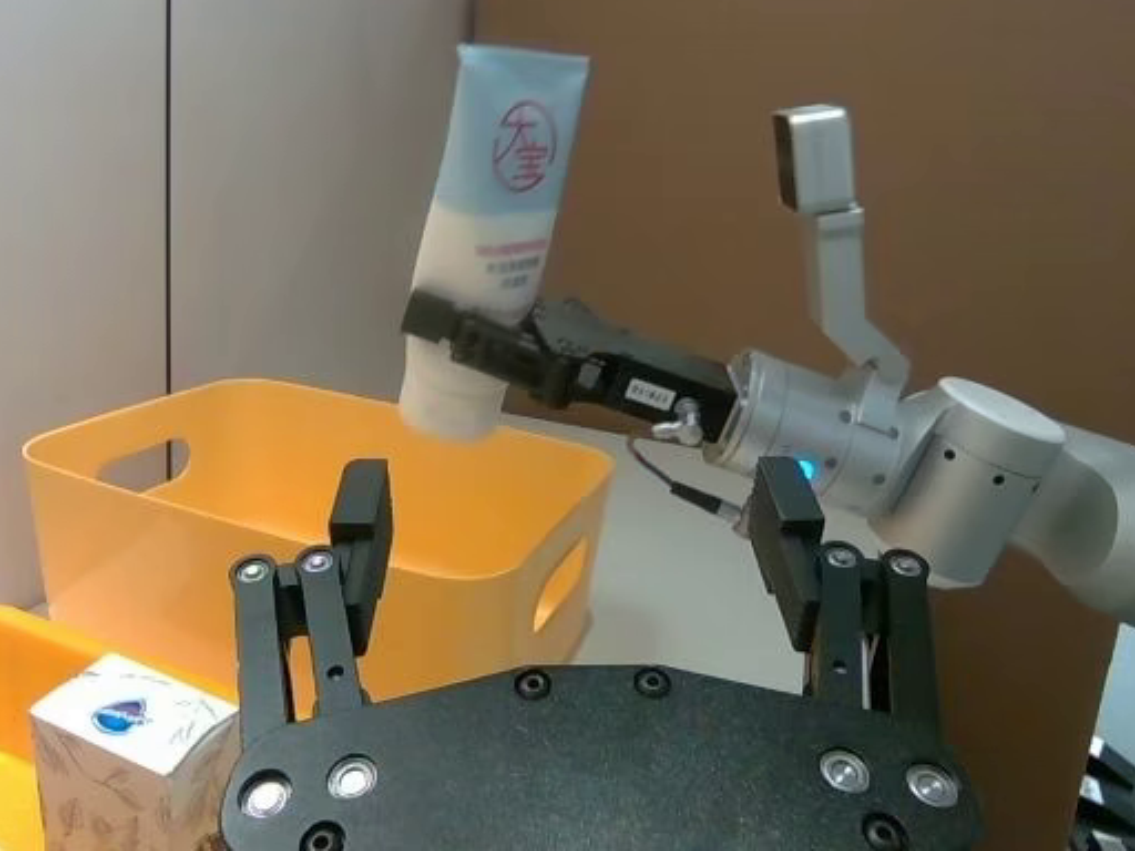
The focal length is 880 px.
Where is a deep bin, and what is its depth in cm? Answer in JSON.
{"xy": [302, 499], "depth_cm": 63.4}
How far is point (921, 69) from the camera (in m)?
0.812
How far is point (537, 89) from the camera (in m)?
0.348
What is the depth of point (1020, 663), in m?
0.844
